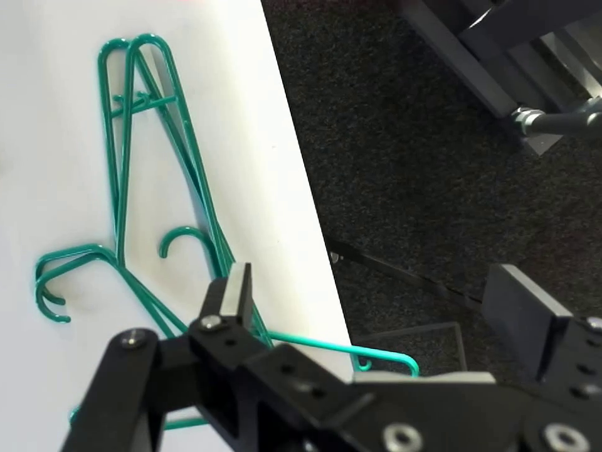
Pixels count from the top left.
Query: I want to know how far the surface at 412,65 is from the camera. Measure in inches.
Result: 43.4 in
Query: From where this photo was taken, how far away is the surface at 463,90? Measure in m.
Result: 1.109 m
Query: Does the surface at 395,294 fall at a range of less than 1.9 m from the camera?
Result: yep
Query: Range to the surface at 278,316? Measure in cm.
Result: 46.4 cm
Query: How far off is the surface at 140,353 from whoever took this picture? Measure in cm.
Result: 10.3 cm
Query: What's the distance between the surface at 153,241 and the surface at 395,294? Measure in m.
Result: 0.928 m
